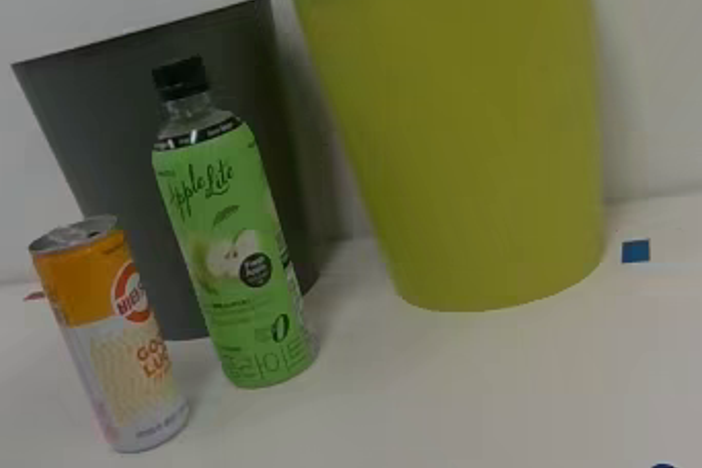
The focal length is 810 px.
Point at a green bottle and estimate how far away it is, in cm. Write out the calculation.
Location: (214, 187)
Opposite edges: (174, 65), (279, 380)
Apparent size = sqrt((279 - 174)^2 + (380 - 65)^2) = 332 px
Actual size: about 20.2 cm
Distance = focal length * actual size / apparent size = 810 * 20.2 / 332 = 49.3 cm
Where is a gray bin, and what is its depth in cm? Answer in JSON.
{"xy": [101, 120], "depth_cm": 53.3}
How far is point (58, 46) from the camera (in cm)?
71.8
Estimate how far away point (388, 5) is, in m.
0.453
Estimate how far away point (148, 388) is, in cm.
46.8
